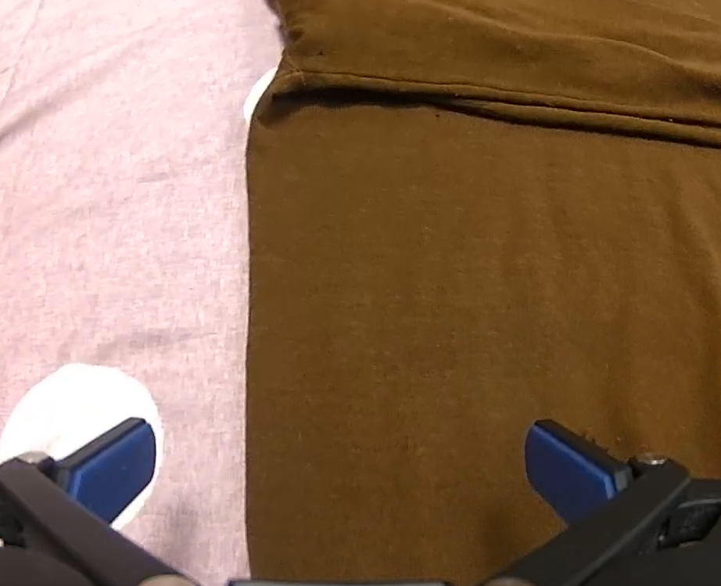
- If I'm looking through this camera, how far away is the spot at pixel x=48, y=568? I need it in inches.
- Looks like 2.3in.
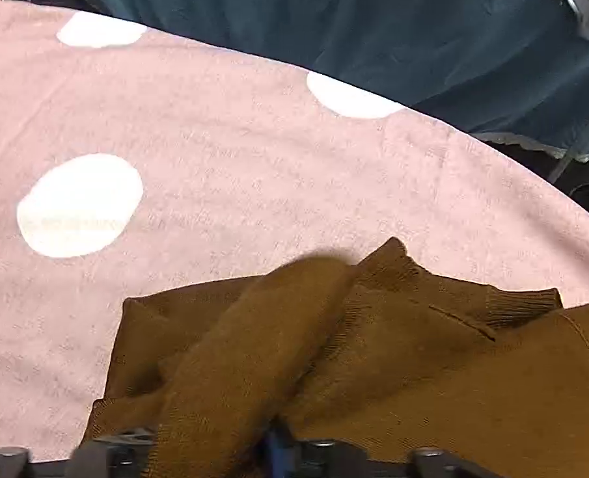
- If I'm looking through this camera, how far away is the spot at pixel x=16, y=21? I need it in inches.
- Looks like 13.2in.
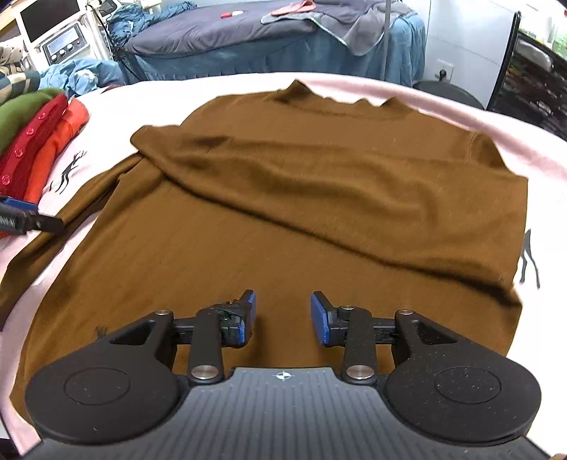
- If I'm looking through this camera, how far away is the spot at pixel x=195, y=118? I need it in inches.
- Looks like 13.4in.
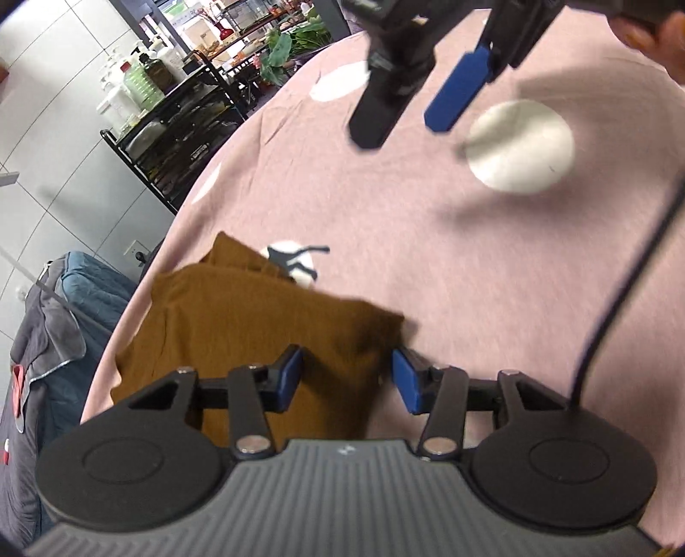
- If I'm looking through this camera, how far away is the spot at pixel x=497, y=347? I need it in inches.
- Looks like 4.7in.
